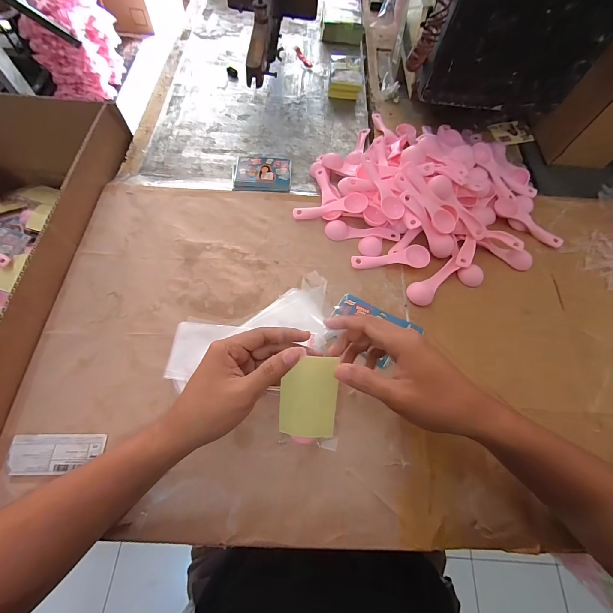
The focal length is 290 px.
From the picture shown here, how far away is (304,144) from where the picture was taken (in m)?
0.540

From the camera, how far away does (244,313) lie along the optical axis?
38.6 cm

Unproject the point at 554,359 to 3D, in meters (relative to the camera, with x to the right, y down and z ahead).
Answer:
(0.327, 0.070, 0.381)

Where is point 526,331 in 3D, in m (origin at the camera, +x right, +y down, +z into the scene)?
(0.303, 0.035, 0.399)

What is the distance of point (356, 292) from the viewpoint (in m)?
0.404

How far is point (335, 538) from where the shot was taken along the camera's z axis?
29.9 cm

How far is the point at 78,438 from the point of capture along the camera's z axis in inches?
12.72

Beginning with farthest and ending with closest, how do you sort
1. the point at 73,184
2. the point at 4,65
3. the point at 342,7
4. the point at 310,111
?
1. the point at 4,65
2. the point at 342,7
3. the point at 310,111
4. the point at 73,184

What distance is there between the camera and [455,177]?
42.3 centimetres

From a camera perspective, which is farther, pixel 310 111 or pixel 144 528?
pixel 310 111

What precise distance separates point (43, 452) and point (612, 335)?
0.722 meters

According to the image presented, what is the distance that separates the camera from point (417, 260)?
41.9 cm

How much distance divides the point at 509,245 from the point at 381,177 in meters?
0.210

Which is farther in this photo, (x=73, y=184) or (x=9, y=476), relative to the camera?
(x=73, y=184)

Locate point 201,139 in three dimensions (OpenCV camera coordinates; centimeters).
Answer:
(-19.2, -30.5, 52.9)

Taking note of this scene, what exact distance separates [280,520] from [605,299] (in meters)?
0.520

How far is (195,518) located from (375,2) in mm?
1159

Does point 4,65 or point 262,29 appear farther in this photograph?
point 4,65

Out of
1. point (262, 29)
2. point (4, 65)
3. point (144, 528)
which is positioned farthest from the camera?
point (4, 65)

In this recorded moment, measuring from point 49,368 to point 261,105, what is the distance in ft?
1.879

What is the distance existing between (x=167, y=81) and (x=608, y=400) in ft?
3.010

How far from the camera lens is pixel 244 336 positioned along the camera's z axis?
11.32 inches

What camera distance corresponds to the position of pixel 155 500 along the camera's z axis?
0.999 feet
